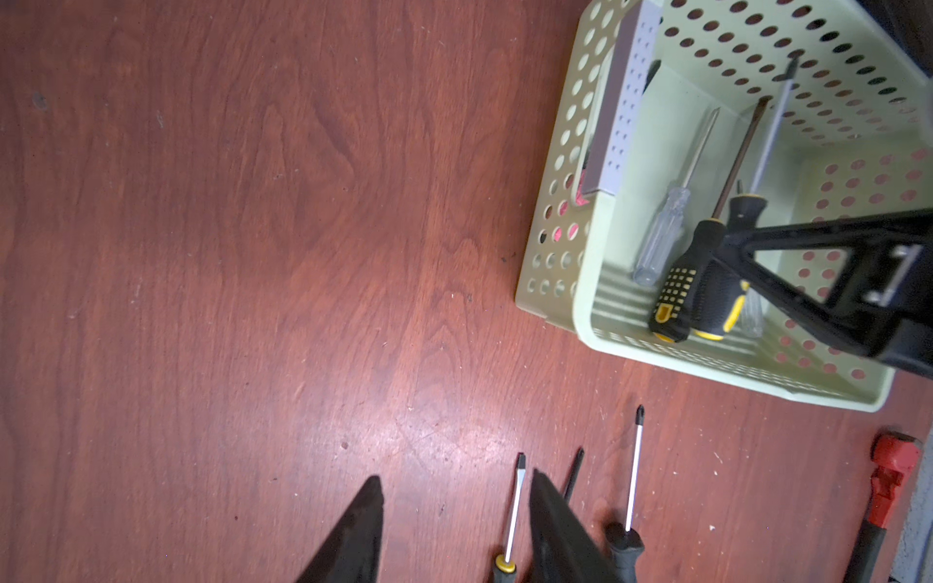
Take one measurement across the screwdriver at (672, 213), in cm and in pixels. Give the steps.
True span ~ 15.0 cm
Edge pixels: (640, 285), (719, 113)
Span in the image = sqrt((719 - 640)**2 + (285 - 113)**2) = 189 px
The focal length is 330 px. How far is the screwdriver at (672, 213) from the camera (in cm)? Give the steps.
Distance = focal length * true span / span in the image = 330 * 15.0 / 189 = 26.2 cm
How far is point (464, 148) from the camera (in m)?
0.208
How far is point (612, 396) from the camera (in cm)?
26.7
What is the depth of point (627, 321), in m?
0.262
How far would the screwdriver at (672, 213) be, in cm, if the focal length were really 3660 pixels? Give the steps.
Distance = focal length * true span / span in the image = 3660 * 15.0 / 189 = 290.5 cm
